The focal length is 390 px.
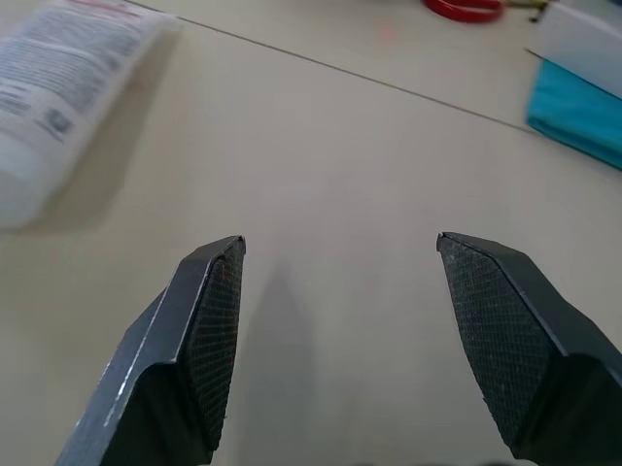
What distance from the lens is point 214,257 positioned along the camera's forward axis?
0.251 feet

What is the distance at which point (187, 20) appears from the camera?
0.223 metres

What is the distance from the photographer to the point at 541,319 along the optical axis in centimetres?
6.1

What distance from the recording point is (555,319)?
2.38 inches

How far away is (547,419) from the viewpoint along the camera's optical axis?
0.202 feet

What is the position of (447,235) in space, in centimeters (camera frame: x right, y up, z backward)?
(3.7, -0.1, -9.9)

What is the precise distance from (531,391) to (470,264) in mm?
29

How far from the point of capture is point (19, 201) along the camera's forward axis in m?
0.123

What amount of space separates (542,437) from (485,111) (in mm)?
217

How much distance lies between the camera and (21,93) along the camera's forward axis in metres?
0.132

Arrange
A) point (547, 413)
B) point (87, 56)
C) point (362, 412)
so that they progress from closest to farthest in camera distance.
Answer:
point (547, 413), point (362, 412), point (87, 56)

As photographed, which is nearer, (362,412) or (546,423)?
(546,423)

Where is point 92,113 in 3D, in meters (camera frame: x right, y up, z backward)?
(-0.084, 0.047, -0.149)

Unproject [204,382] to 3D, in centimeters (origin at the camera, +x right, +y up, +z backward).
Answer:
(-1.7, -2.5, -6.4)

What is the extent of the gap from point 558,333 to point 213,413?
0.058 metres

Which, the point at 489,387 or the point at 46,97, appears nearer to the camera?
the point at 489,387

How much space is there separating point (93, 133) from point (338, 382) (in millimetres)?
135

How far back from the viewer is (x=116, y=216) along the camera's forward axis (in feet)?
0.445

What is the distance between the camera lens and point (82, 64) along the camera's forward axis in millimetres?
152

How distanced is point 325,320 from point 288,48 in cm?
17.8

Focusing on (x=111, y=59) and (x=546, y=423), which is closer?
(x=546, y=423)

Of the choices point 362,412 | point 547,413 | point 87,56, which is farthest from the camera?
point 87,56
